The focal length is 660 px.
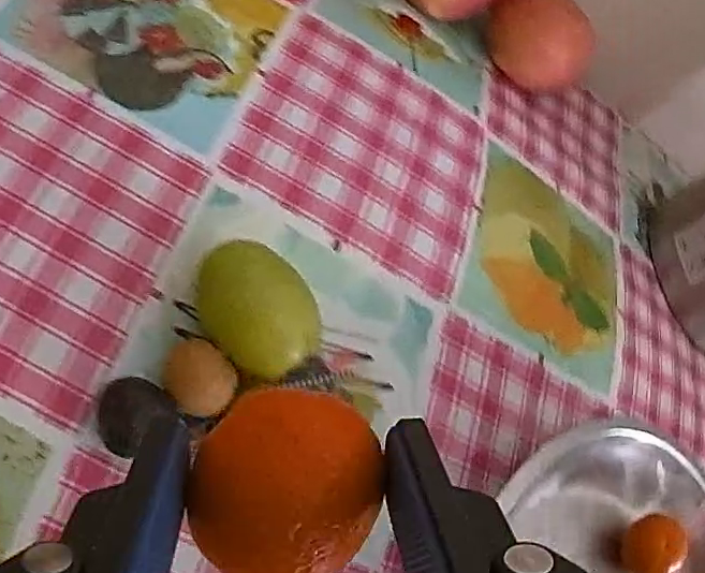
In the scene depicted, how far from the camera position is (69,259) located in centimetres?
22.2

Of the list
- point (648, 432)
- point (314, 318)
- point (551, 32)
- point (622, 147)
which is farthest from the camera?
point (622, 147)

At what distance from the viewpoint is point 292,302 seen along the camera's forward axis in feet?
0.73

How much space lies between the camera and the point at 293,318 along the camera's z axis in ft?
0.73

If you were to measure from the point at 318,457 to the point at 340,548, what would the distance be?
0.059 feet

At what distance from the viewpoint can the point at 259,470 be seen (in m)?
0.10

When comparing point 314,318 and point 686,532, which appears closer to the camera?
point 314,318

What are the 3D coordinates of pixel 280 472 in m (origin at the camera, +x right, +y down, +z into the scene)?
(-0.011, 0.030, 0.104)

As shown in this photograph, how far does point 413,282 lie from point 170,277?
113 millimetres

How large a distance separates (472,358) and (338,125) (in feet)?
0.42

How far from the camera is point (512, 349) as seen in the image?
0.32 m

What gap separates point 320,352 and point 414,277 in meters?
0.06

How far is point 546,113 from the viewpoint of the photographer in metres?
0.42

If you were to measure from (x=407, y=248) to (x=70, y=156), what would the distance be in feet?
0.51

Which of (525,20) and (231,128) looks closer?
(231,128)

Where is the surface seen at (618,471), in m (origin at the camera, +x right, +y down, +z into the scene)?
(0.138, 0.095, 0.310)

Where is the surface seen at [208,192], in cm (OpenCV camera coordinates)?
(-5.8, -3.8, 26.2)

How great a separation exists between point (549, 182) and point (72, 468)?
1.017 ft

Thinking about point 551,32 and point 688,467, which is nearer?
point 688,467

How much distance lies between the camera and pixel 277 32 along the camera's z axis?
1.034 feet

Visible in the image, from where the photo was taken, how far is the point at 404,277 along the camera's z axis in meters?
0.30

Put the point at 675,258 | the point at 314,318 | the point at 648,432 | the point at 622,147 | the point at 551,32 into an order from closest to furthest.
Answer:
the point at 314,318, the point at 648,432, the point at 551,32, the point at 675,258, the point at 622,147

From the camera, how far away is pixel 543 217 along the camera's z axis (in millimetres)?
367
